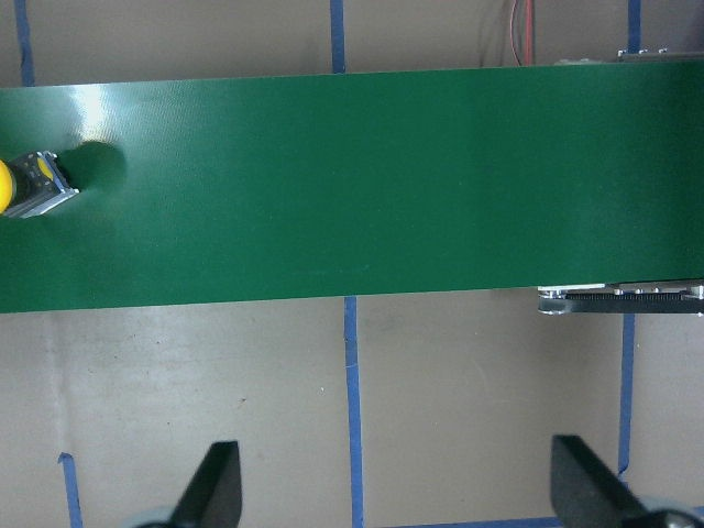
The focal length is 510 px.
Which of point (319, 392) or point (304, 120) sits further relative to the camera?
point (319, 392)

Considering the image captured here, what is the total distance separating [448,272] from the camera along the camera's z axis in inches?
13.82

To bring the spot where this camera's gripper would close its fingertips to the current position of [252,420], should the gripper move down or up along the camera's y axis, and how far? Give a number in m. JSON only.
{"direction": "down", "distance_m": 0.076}

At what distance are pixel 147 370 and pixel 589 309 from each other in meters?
0.354

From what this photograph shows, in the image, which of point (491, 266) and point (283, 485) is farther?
point (283, 485)

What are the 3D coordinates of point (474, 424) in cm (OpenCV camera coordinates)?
(10.4, 13.9, 44.4)

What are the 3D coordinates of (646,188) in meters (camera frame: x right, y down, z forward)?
(0.199, -0.052, 0.349)

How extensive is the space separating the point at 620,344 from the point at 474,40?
0.282 meters

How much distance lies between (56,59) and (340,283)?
28.2cm

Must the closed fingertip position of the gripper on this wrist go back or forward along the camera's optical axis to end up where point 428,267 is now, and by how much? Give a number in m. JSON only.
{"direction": "forward", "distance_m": 0.190}

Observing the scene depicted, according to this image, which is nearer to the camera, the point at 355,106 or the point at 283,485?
the point at 355,106

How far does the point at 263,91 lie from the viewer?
0.333 meters

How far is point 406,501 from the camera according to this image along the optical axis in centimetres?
45.1

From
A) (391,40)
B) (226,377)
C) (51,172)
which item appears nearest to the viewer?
(51,172)

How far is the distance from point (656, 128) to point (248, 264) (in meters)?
0.290

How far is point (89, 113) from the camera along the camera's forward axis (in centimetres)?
33.2

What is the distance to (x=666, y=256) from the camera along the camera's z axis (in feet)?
1.165

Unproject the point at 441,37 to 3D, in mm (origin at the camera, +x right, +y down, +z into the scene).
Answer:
(68, -177, 400)

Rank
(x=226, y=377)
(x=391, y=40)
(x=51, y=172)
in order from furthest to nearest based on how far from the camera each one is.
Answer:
(x=226, y=377), (x=391, y=40), (x=51, y=172)

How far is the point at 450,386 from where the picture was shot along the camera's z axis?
43.9 cm

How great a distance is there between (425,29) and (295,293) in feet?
0.754

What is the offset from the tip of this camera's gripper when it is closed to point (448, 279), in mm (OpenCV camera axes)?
(53, -47, 192)

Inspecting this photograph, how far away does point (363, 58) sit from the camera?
0.401 meters

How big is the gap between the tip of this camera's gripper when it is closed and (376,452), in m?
0.304

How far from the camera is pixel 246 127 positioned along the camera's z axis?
0.336m

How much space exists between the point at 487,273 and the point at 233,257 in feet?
0.571

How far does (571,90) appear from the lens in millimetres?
336
